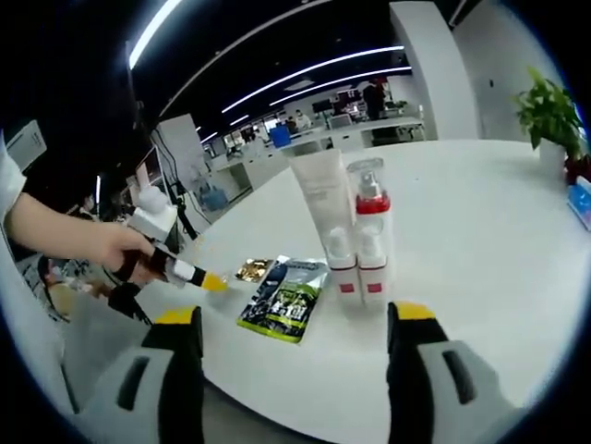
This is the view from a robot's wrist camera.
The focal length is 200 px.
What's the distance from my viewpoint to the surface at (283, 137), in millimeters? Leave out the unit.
2845
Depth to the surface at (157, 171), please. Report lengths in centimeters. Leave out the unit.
57
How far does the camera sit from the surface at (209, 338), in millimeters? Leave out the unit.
241
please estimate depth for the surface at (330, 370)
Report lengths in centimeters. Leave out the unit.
16
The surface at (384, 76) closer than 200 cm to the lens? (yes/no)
no
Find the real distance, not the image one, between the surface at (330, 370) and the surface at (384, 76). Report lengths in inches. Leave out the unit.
222
